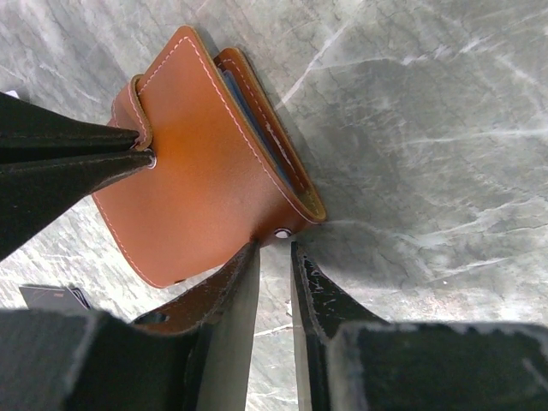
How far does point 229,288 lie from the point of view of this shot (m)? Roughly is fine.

0.10 meters.

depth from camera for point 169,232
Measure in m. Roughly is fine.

0.16 meters.

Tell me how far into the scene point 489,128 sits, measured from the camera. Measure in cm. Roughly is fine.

10 centimeters.

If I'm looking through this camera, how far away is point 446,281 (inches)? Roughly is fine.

5 inches.

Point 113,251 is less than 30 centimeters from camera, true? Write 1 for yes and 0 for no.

1

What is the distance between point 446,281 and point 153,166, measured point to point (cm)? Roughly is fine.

12 centimeters.

